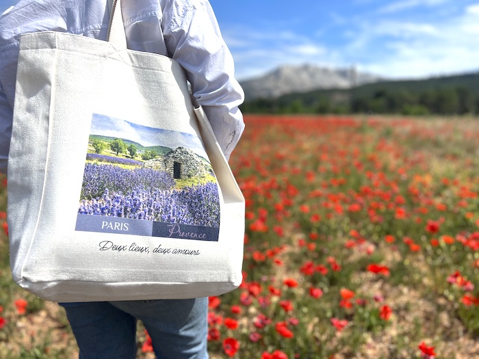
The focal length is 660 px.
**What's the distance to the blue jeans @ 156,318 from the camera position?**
52.3 in

